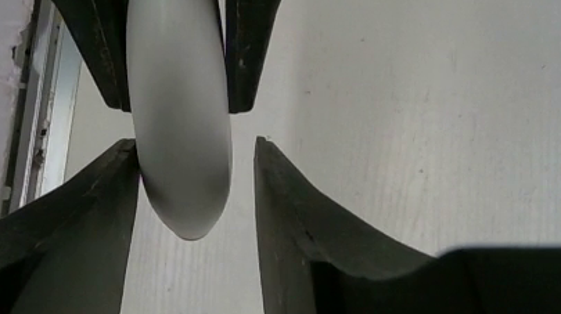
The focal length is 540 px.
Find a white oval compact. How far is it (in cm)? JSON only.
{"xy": [173, 26], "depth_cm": 10.3}
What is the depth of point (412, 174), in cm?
28.2
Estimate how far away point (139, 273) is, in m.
0.301
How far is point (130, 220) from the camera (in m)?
0.135
